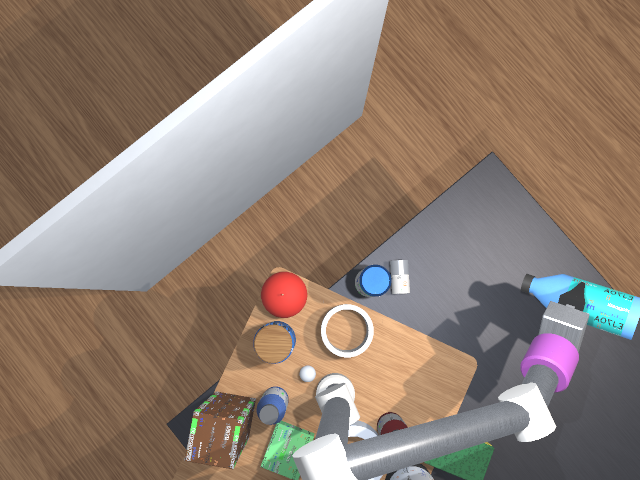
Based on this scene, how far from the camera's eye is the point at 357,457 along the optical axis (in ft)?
2.043

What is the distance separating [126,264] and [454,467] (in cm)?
80.8

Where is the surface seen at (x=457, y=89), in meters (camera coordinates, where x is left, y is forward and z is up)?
(-0.412, 1.776, 0.451)

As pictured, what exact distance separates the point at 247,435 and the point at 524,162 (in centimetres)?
117.4

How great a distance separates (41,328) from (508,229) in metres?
1.326

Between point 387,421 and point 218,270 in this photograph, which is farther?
point 218,270

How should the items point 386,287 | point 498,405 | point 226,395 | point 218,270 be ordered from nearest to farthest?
point 498,405, point 386,287, point 226,395, point 218,270

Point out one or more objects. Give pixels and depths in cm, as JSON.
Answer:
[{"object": "can", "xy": [373, 281], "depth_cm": 97.4}]

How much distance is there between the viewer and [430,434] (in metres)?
0.673

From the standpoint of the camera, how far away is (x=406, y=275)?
3.543 feet

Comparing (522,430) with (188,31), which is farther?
(188,31)

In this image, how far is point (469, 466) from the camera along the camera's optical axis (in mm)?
1040

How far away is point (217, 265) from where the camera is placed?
1.724 meters

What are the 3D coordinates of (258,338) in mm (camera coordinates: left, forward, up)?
(103, 994, -165)

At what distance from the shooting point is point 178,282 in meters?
1.719

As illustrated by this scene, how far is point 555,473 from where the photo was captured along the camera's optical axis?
1.074m

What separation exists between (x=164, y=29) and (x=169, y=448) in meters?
1.232

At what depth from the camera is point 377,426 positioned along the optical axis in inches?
42.11
